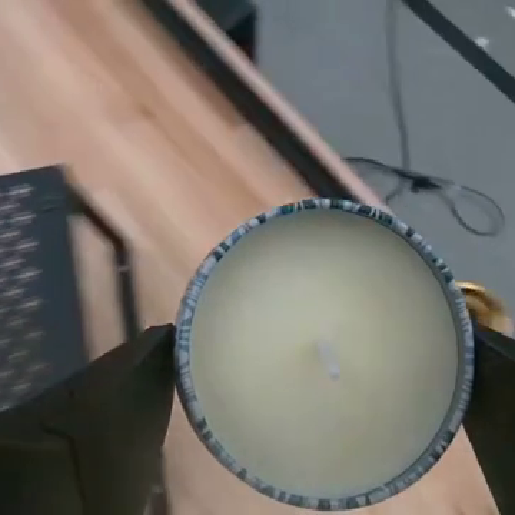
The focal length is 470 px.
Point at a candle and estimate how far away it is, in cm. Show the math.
Location: (324, 334)
Endpoints: (176, 354), (471, 354)
Span in pixels = 471 − 176 = 295 px
Real span ≈ 6.0 cm
Distance = focal length × real span ÷ span in pixels = 470 × 6.0 ÷ 295 = 9.6 cm
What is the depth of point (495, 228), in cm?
129.7
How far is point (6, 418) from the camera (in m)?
0.060
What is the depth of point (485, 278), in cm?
125.6
